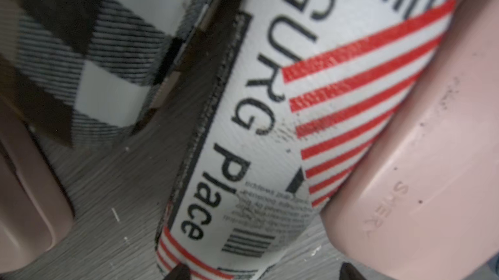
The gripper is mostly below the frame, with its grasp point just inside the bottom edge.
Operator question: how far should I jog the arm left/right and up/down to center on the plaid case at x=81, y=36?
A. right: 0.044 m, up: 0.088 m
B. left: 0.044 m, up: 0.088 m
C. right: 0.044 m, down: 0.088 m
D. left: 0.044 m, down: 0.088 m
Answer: B
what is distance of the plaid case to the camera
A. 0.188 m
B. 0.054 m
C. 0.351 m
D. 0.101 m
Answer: B
